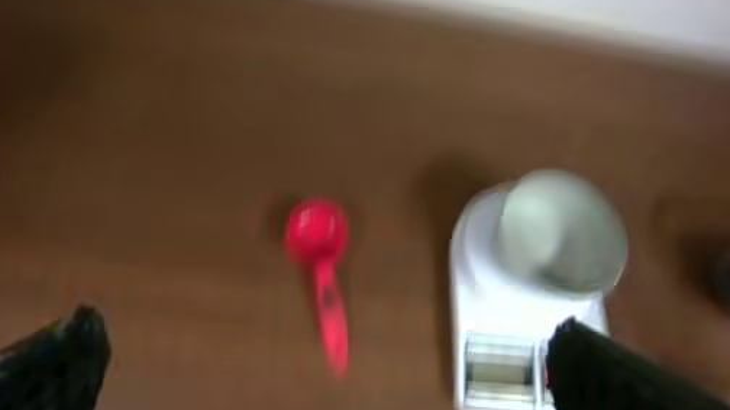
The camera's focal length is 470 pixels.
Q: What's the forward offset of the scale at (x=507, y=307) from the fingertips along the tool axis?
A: 11 in forward.
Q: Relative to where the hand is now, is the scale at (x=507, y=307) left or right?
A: Right for the scale at (x=507, y=307).
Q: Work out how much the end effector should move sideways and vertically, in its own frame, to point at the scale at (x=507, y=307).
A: You'd move 6 in right and 9 in down.
